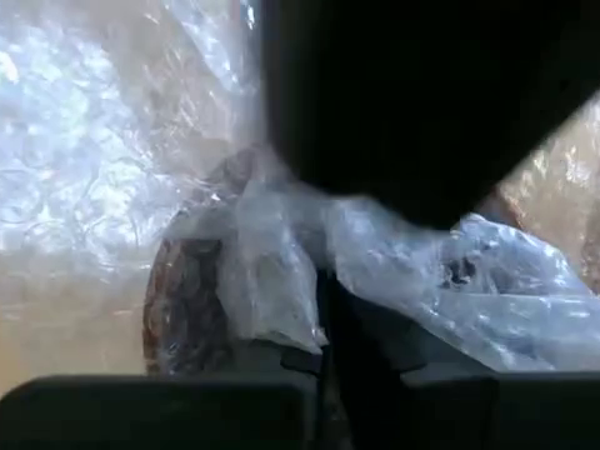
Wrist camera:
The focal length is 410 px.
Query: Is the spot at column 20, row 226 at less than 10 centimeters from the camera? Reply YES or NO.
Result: NO
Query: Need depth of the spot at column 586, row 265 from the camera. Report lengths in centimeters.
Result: 17.9 centimeters from the camera.
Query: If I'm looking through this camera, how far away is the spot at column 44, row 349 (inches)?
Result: Roughly 6.0 inches from the viewpoint.
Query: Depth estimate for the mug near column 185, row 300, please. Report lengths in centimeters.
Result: Depth: 11.4 centimeters.
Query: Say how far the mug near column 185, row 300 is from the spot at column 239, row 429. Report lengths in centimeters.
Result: My estimate is 8.3 centimeters.
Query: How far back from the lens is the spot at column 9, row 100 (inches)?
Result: 6.5 inches from the camera.
